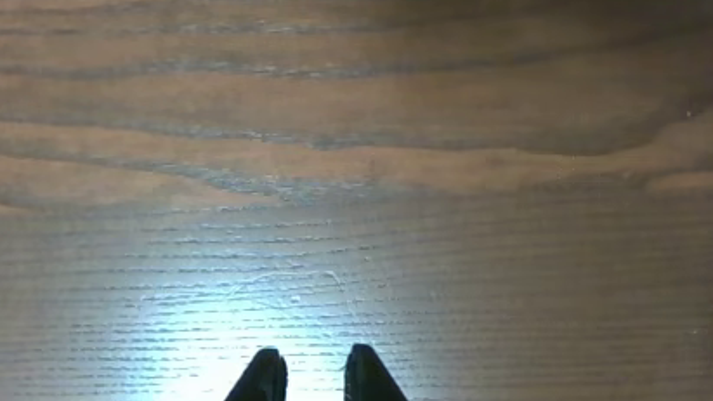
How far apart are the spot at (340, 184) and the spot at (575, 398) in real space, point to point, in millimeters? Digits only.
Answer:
124
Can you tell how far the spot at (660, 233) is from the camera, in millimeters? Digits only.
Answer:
219
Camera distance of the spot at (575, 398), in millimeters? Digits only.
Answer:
228
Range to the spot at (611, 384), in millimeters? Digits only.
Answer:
227
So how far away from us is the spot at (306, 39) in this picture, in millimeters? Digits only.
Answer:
208
